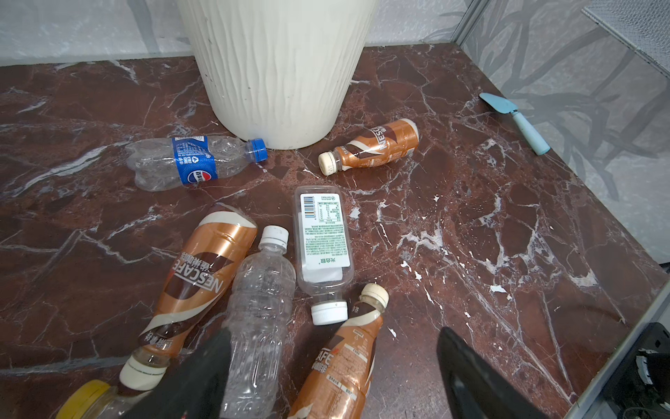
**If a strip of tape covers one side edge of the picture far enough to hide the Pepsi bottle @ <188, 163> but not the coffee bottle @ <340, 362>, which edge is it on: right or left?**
left

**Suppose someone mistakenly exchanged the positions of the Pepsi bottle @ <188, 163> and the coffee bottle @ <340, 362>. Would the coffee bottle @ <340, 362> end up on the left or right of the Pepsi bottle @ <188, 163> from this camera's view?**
left

